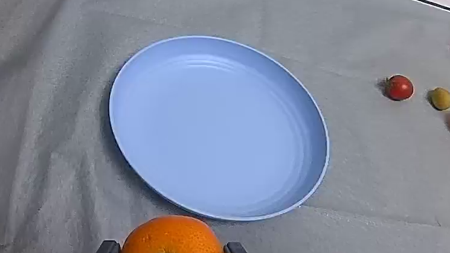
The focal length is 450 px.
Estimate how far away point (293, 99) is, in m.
0.423
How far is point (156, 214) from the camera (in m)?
0.341
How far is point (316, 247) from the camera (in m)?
0.356
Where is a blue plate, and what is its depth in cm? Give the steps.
Pixel: (212, 122)
Edge pixels: (119, 73), (318, 183)
Size in the image = √((318 − 119)² + (183 − 73)²) = 227 px
Actual size ≈ 19.6 cm
Distance from the camera = focal length × actual size / size in the image = 450 × 19.6 / 227 = 38.9 cm
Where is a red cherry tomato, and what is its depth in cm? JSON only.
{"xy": [400, 87], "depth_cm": 47.0}
